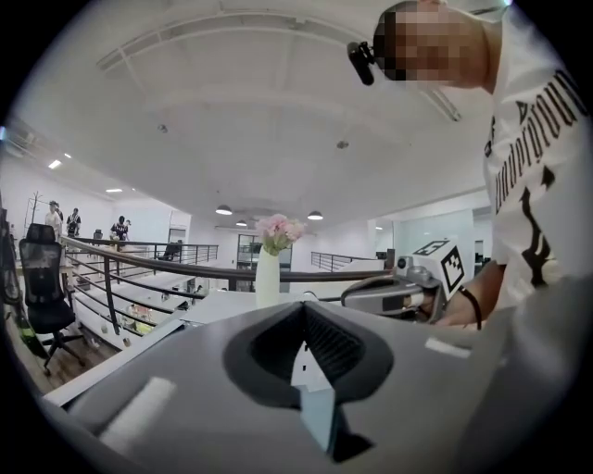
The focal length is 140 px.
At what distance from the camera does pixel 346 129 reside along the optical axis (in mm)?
2302

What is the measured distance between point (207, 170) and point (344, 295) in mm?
4743

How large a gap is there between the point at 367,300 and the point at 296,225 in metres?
0.27

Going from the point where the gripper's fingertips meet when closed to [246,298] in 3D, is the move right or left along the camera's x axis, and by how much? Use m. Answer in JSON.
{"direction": "left", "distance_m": 0.211}

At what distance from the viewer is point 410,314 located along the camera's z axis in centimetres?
17.9

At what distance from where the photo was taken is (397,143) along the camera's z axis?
2350 mm

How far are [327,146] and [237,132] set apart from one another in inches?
77.98

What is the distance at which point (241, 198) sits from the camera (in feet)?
17.38

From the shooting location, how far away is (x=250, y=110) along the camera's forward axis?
1.94 meters

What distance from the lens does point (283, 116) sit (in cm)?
210.7

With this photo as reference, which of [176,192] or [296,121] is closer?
[296,121]

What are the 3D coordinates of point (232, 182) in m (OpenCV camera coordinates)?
(-2.203, -1.730, 4.213)

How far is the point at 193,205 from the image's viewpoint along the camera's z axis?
4.57m

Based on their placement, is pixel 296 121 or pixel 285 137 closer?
pixel 296 121

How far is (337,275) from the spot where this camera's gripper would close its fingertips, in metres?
1.08

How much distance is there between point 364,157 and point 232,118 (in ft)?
10.01

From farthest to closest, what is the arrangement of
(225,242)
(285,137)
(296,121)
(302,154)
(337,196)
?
(225,242)
(337,196)
(302,154)
(285,137)
(296,121)

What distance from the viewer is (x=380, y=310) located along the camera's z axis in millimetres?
160

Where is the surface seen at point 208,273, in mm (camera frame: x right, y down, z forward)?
(-659, 284, 906)

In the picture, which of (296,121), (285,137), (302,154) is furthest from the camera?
(302,154)

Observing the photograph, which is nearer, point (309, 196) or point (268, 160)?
point (268, 160)

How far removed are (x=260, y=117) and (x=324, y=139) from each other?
4.510 feet

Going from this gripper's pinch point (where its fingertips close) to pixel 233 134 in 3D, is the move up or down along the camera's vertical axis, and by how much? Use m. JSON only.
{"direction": "up", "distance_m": 2.199}

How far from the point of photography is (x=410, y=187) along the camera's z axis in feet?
7.92

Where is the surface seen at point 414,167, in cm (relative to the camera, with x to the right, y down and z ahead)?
(241.4, -142.0, 225.1)

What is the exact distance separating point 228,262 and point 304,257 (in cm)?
409.3

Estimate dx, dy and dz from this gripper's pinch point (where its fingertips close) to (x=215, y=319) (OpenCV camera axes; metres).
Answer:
(-0.227, 0.170, 0.193)
